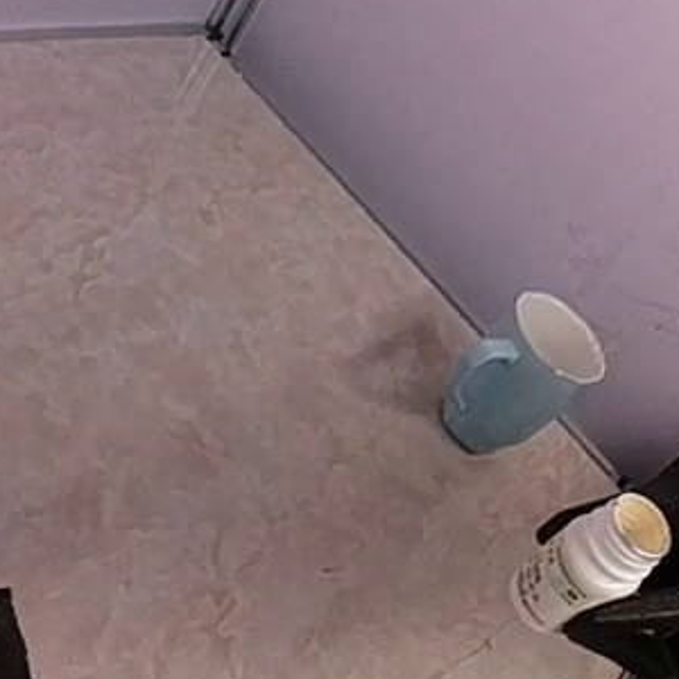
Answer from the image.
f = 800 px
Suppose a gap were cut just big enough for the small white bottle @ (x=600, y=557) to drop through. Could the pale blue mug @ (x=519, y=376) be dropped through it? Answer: No
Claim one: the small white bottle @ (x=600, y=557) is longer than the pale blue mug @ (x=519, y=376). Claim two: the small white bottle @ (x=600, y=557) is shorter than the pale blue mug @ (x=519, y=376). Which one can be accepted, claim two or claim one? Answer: Claim two
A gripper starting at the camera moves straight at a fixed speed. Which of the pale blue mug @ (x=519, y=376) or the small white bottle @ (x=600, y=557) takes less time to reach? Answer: The small white bottle
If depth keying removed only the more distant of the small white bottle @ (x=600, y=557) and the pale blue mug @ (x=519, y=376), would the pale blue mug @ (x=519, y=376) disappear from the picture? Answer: Yes
